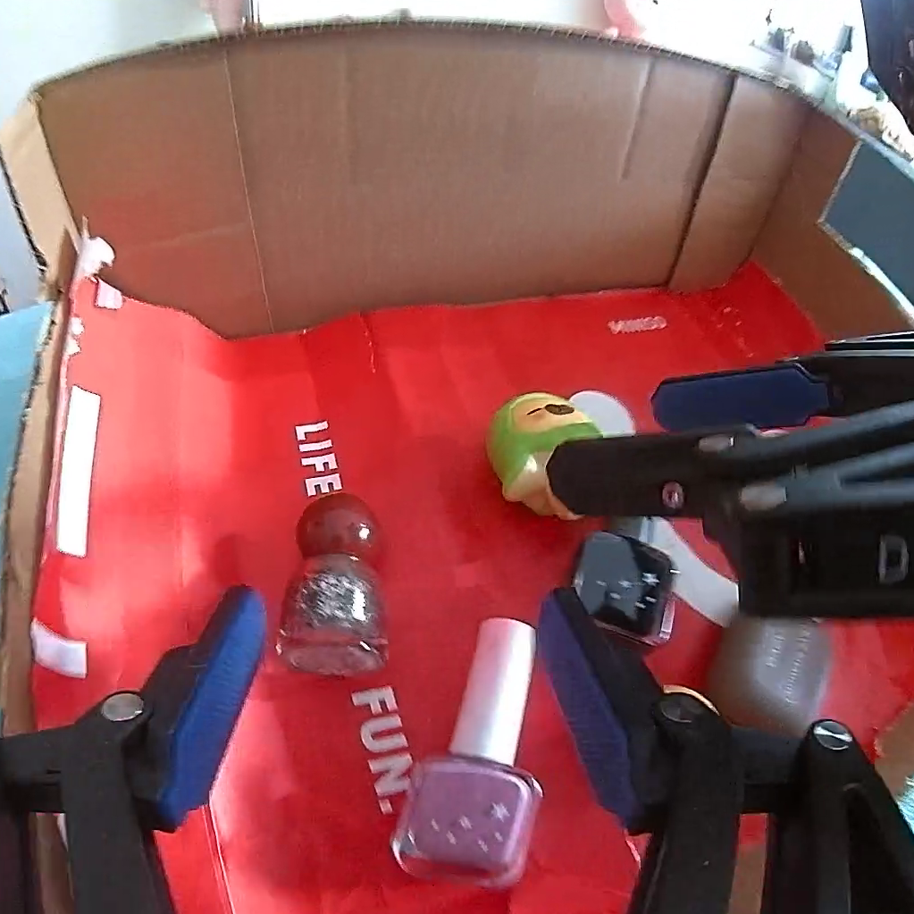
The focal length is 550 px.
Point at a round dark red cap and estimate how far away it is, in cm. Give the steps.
Pixel: (339, 529)
Edge pixels: (299, 522), (378, 529)
Size in the image = √((378 − 299)² + (529 − 522)²) = 79 px
True size ≈ 2.5 cm
Depth = focal length × true size ÷ size in the image = 550 × 2.5 ÷ 79 = 17.4 cm
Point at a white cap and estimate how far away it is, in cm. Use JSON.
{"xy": [496, 691], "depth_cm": 13.9}
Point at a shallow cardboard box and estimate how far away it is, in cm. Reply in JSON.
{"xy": [448, 182], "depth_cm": 19.9}
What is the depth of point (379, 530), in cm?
17.6
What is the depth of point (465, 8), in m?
0.756
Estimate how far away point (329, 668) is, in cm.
15.0
